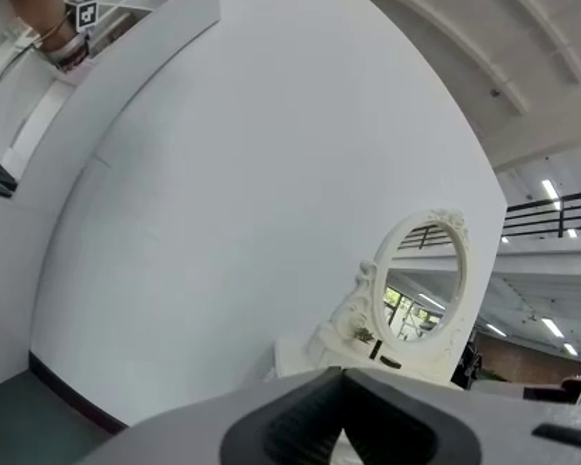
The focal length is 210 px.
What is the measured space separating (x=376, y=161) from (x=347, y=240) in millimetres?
379

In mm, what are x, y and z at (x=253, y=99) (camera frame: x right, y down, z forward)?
(-165, -537, 832)

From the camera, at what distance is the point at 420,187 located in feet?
2.875

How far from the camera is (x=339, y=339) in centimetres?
69.3

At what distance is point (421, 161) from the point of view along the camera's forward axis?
89.6cm

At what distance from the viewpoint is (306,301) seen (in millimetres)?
752

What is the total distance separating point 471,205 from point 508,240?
115.14 inches

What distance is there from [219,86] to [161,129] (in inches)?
11.05

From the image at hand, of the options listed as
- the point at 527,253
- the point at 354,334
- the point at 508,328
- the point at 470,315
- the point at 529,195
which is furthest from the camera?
the point at 508,328

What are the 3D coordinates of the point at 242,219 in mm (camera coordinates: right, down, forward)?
(-168, -45, 765)

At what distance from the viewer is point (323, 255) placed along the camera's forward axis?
78.1 cm

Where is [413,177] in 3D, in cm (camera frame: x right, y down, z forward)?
(55.4, -27.5, 87.7)

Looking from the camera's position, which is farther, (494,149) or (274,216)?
(494,149)

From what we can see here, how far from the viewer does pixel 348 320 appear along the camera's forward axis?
28.36 inches

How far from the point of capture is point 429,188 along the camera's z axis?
2.898 feet

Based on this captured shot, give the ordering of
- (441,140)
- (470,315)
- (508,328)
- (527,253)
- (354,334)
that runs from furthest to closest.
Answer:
(508,328)
(527,253)
(441,140)
(470,315)
(354,334)

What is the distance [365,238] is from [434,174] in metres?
0.528

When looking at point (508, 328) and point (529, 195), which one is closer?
point (529, 195)

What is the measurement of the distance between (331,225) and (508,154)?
16.916ft

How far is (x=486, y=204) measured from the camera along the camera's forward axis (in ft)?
3.079

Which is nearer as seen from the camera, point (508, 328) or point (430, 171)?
point (430, 171)

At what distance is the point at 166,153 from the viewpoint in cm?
76.4

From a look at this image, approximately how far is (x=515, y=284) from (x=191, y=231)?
4666mm
